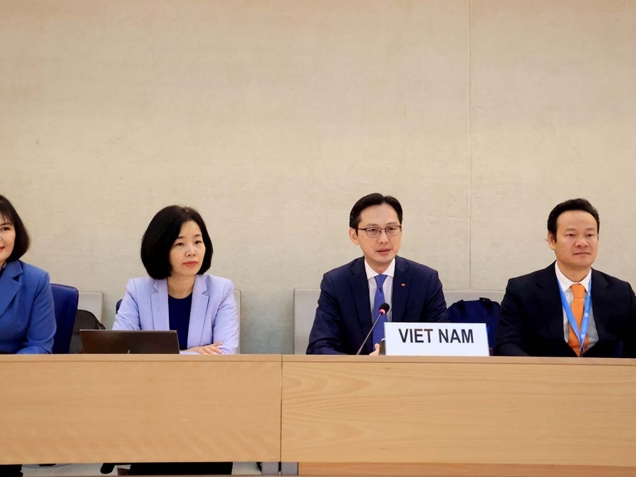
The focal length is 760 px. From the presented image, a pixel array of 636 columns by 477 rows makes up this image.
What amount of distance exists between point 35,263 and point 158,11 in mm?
1556

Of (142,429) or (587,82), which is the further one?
(587,82)

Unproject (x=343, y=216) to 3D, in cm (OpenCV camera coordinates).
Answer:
(14, -12, 421)

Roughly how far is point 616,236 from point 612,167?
1.25 feet

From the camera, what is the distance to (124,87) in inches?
164

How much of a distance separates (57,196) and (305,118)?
1.43m

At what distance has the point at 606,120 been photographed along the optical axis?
4.26m

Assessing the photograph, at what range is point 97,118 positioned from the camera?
4158 mm

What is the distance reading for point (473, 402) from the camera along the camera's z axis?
193 cm

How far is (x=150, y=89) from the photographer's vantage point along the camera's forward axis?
4.18 m

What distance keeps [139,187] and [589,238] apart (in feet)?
7.93

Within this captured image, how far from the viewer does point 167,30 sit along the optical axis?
421cm

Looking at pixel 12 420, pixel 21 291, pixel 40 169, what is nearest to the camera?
pixel 12 420

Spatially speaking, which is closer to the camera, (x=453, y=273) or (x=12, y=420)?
(x=12, y=420)

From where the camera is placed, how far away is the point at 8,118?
412cm

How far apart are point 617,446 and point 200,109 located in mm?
2954

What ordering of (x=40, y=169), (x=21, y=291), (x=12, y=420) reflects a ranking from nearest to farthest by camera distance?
(x=12, y=420)
(x=21, y=291)
(x=40, y=169)

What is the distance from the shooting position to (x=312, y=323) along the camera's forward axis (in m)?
4.03

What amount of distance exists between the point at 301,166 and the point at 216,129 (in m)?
0.52

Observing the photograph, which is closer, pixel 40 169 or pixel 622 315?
pixel 622 315

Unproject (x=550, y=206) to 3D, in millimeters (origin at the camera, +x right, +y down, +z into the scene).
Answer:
(1290, -176, 4232)

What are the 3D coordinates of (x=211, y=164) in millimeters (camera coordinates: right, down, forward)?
(-587, -412, 4189)

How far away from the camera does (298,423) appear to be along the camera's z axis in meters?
1.91
